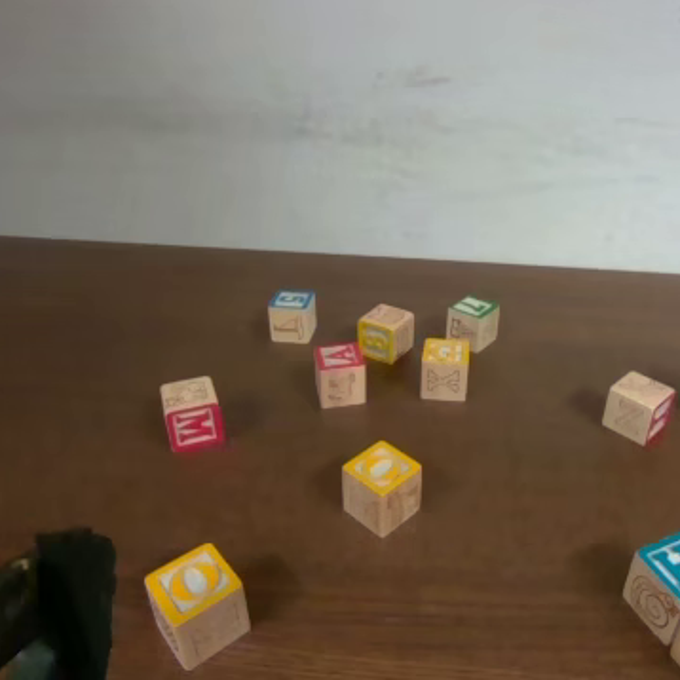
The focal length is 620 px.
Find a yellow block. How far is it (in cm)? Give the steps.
Location: (198, 603)
Edge pixels: (158, 627), (242, 583)
Size in the image = sqrt((242 - 158)^2 + (627 - 583)^2) = 95 px
True size ≈ 3.7 cm
Depth = focal length * true size / size in the image = 620 * 3.7 / 95 = 24.1 cm
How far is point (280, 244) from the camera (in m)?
0.671
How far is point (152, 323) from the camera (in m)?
0.527
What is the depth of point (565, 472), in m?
0.376
